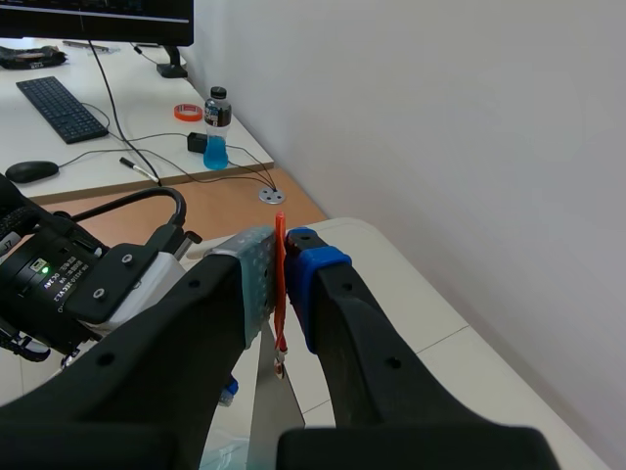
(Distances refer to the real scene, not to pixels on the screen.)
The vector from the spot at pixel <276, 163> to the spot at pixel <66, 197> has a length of 57.0 centimeters.
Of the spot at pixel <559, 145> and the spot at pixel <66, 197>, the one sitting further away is the spot at pixel <66, 197>.
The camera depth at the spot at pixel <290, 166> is 113.4 centimeters.
